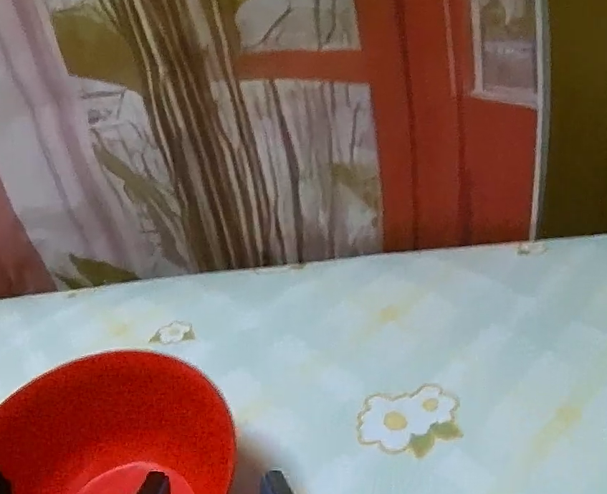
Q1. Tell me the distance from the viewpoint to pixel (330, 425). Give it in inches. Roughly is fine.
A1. about 9 in

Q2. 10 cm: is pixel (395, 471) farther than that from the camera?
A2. yes

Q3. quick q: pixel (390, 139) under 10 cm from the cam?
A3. no

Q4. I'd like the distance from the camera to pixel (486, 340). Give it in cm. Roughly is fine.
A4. about 26 cm

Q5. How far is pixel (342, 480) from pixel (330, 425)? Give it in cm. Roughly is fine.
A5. about 3 cm

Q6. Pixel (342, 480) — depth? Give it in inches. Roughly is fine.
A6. about 8 in

